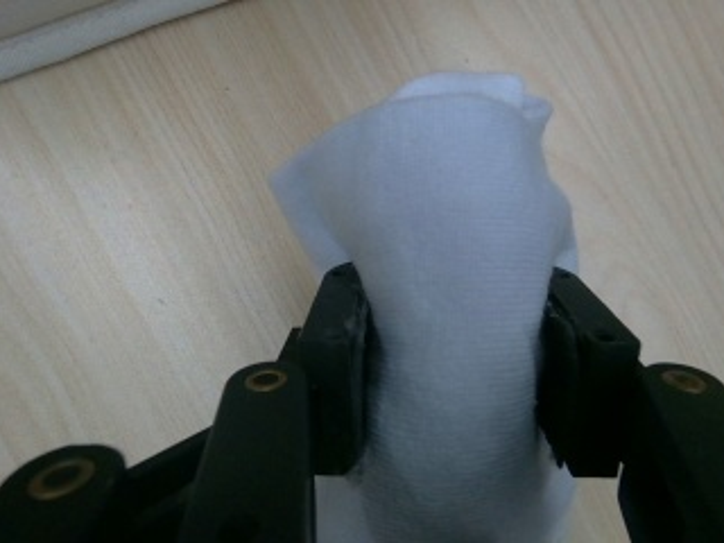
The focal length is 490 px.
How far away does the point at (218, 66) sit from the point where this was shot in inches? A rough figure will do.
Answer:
6 in
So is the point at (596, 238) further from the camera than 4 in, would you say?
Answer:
Yes
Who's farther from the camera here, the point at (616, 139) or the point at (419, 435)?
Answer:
The point at (616, 139)
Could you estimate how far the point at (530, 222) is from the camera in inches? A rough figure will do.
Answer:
3 in
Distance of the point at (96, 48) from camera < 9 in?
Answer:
Yes
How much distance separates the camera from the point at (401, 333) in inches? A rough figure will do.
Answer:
3 in
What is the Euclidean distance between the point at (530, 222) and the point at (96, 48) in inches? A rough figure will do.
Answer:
6 in
